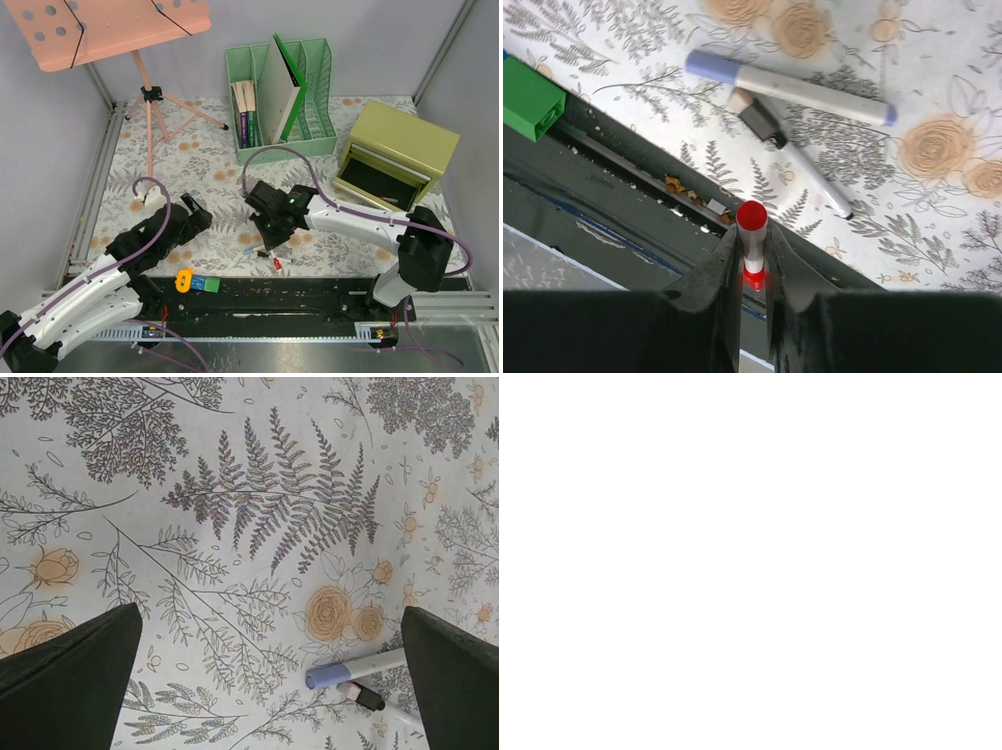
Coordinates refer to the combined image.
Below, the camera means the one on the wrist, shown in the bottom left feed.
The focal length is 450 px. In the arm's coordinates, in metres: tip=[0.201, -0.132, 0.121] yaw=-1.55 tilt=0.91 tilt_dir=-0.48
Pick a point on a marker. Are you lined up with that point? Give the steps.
Marker: at (356, 669)
Where the gripper would land, going straight down: (161, 574)
Error right in the image ≈ 0.135 m
Error up in the image ≈ -0.077 m
Image right, in the arm's axes = (cos(yaw), sin(yaw)) = (cos(-1.55), sin(-1.55)) = (0.021, -1.000)
Image up, in the arm's axes = (-sin(yaw), cos(yaw)) = (1.000, 0.021)
Move = error right × image right + error up × image up = 0.135 × (0.021, -1.000) + (-0.077) × (1.000, 0.021) = (-0.074, -0.137) m
New position = tip + move = (0.201, -0.132) + (-0.074, -0.137) = (0.127, -0.269) m
Length of the move = √((-0.074)² + (-0.137)²) = 0.156 m
Lined up (within 0.02 m)? 0.156 ≥ 0.02, so no
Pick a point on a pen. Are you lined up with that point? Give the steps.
Pen: at (365, 696)
Where the gripper would land, going straight down: (161, 574)
Error right in the image ≈ 0.143 m
Error up in the image ≈ -0.098 m
Image right, in the arm's axes = (cos(yaw), sin(yaw)) = (cos(-1.55), sin(-1.55)) = (0.021, -1.000)
Image up, in the arm's axes = (-sin(yaw), cos(yaw)) = (1.000, 0.021)
Move = error right × image right + error up × image up = 0.143 × (0.021, -1.000) + (-0.098) × (1.000, 0.021) = (-0.095, -0.145) m
New position = tip + move = (0.201, -0.132) + (-0.095, -0.145) = (0.106, -0.277) m
Length of the move = √((-0.095)² + (-0.145)²) = 0.173 m
Lined up (within 0.02 m)? 0.173 ≥ 0.02, so no
